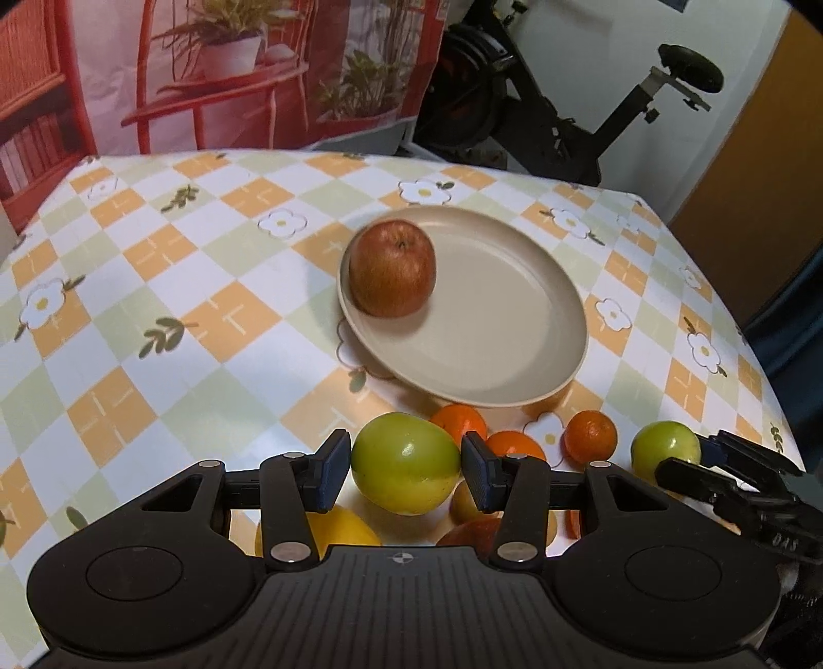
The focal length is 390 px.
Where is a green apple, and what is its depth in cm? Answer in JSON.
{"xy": [405, 462], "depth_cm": 13.8}
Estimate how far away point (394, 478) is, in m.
0.138
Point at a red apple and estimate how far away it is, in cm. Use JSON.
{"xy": [392, 274], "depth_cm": 23.7}
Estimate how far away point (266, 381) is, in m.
0.234
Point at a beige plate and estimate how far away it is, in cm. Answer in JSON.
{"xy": [494, 355], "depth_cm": 27.4}
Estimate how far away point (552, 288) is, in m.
0.314
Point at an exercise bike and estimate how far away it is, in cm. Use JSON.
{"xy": [566, 124], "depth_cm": 87.8}
